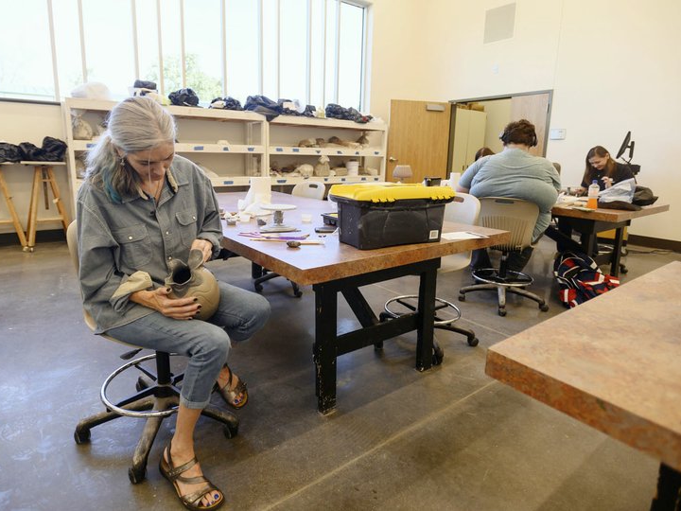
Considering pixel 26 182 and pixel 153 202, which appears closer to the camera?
pixel 153 202

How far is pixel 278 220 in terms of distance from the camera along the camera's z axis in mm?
2038

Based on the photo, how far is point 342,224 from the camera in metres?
1.74

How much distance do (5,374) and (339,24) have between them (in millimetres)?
6400

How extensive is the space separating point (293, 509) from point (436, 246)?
1063 mm

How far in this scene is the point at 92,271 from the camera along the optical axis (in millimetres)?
1348

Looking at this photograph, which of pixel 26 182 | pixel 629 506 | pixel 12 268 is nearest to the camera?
pixel 629 506

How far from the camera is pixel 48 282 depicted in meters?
3.41

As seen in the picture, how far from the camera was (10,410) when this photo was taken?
1.77 m

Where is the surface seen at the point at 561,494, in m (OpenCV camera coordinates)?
(0.71, 0.77, 1.40)

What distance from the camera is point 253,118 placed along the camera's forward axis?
526 centimetres

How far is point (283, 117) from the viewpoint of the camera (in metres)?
5.52

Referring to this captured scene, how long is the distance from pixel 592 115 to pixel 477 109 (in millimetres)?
2783

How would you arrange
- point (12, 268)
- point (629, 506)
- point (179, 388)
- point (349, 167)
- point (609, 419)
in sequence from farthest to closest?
point (349, 167), point (12, 268), point (179, 388), point (629, 506), point (609, 419)

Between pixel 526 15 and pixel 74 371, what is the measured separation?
6.74m

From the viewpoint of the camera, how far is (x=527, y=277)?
3.34m

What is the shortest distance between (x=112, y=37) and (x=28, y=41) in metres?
0.81

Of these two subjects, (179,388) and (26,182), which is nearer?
(179,388)

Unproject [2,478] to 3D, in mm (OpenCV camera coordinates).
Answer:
(-1099, 724, 1410)

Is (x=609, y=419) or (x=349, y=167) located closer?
(x=609, y=419)

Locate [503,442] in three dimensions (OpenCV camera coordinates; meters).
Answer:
(0.62, 0.71, 1.65)

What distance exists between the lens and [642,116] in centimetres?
512

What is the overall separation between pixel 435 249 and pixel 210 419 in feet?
3.75
